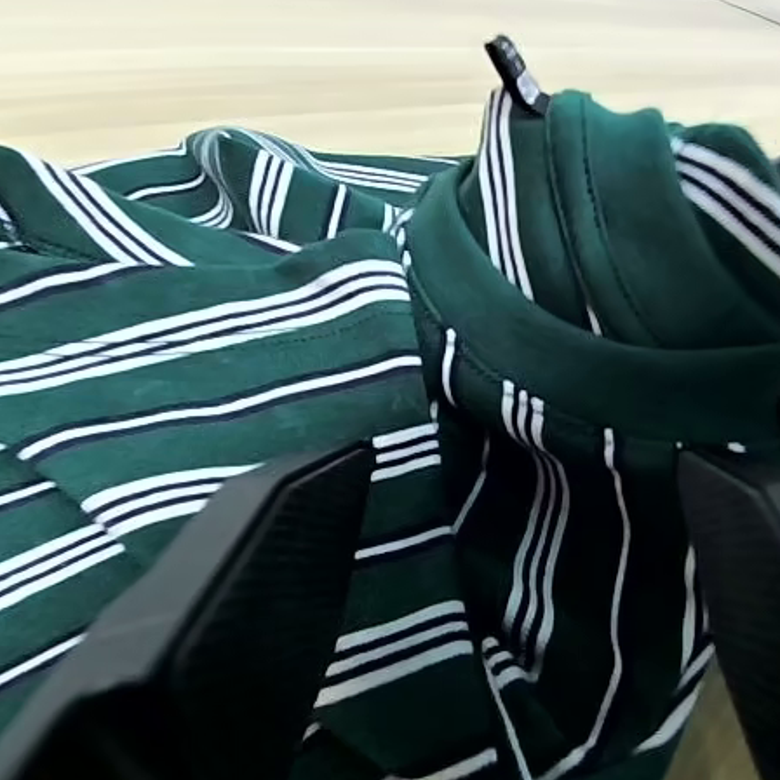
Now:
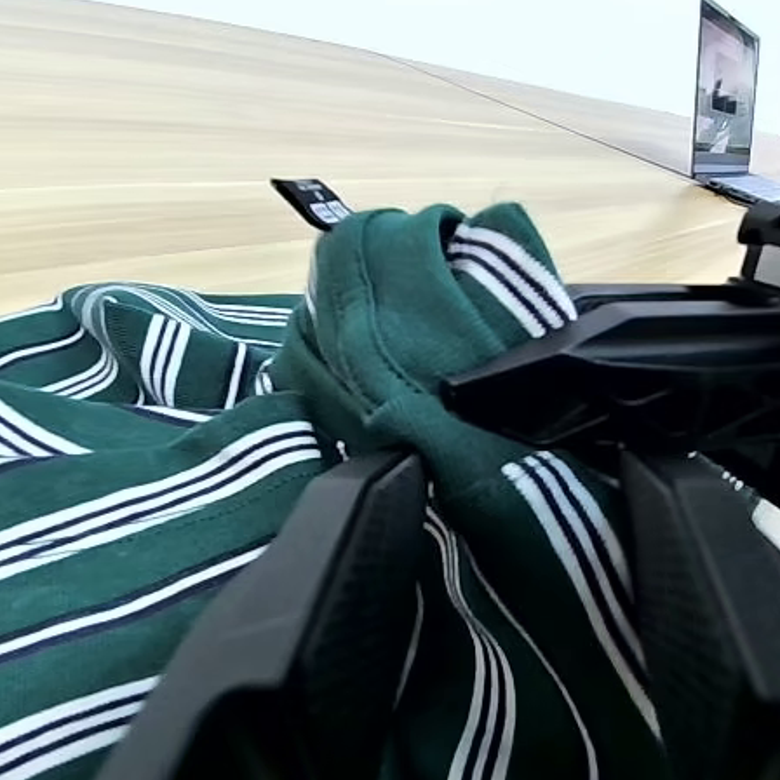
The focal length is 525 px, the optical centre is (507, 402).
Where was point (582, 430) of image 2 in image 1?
moved
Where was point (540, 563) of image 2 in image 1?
moved
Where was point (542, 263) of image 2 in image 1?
moved
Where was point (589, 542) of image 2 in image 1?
moved
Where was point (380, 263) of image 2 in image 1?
moved
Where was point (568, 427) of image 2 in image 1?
moved
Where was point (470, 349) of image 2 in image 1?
moved
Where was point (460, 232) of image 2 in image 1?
moved
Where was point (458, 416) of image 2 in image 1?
moved
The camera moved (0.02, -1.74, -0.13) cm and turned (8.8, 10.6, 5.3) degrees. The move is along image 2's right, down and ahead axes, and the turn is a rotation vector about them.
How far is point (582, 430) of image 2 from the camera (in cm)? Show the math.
In image 1: it moved, so can't triangulate
Estimated depth ~ 9.6 cm
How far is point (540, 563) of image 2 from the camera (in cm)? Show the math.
In image 1: it moved, so can't triangulate
Estimated depth ~ 9.3 cm
